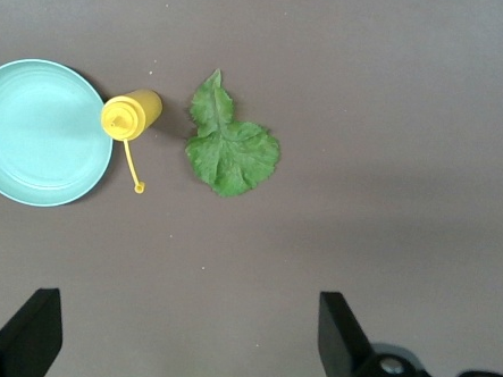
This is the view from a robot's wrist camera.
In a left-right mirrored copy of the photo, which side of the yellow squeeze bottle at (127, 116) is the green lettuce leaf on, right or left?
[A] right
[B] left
[B] left
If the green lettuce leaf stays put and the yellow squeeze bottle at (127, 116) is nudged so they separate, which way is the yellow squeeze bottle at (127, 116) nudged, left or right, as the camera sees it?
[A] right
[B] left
[B] left
